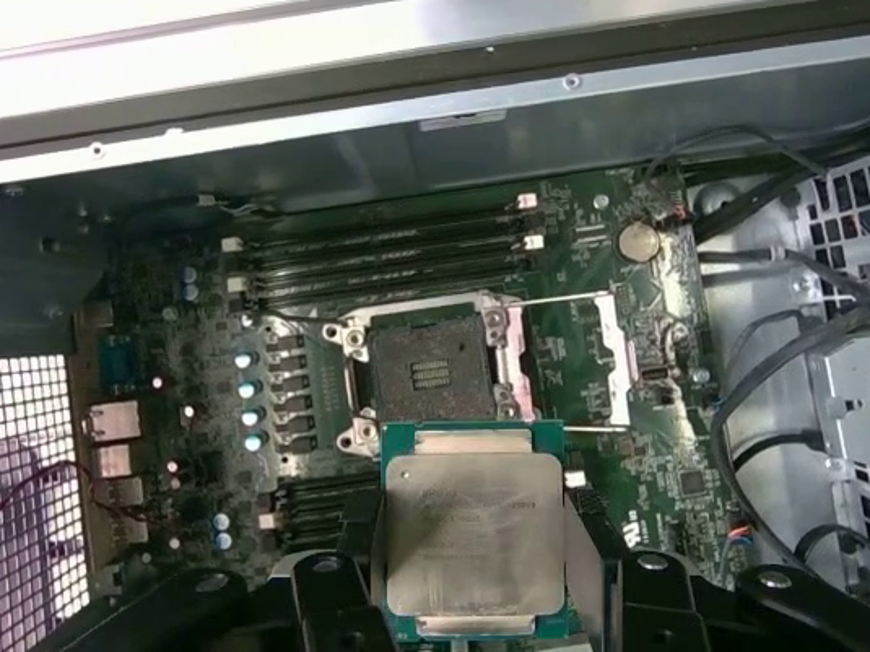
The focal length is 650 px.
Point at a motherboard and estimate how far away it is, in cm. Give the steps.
Position in the image: (262, 342)
Endpoints: (88, 434), (716, 368)
Apparent span = √((716 - 88)² + (434 - 368)²) = 631 px
True span ≈ 30.4 cm
Distance from the camera = focal length · true span / apparent span = 650 · 30.4 / 631 = 31.3 cm
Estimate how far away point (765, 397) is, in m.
0.334
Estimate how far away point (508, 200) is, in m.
0.328
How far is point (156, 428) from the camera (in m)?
0.323
